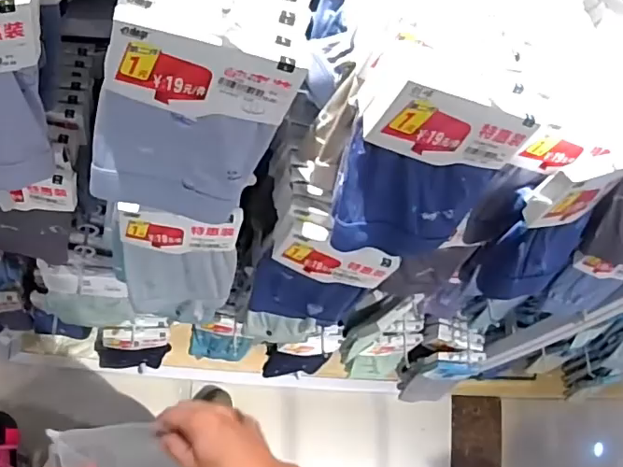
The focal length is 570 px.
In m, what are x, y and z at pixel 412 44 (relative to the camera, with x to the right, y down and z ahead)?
(0.077, -0.130, 0.384)

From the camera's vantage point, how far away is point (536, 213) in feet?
1.498

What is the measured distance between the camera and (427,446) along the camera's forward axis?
70.39 inches

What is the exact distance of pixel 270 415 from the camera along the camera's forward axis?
5.121ft

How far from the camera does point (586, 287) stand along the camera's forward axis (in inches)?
32.97

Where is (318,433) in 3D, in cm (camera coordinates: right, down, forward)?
(4.3, 58.9, 165.2)

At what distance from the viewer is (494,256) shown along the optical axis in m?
0.516

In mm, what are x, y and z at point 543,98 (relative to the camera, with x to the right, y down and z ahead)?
(204, -113, 450)

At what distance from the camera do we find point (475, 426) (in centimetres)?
181.1

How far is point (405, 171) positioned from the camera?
0.421 meters

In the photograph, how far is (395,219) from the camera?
0.447 m

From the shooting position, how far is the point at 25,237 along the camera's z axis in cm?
62.8
